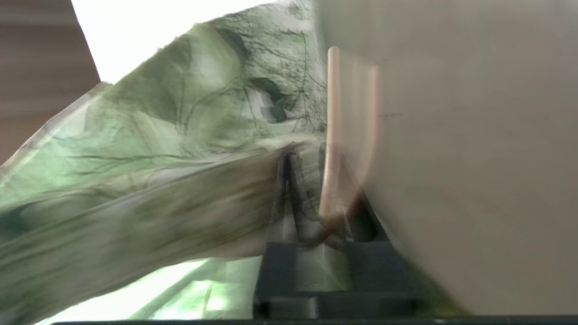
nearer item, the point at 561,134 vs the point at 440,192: point at 561,134
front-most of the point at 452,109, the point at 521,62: point at 521,62
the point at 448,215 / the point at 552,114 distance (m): 0.10
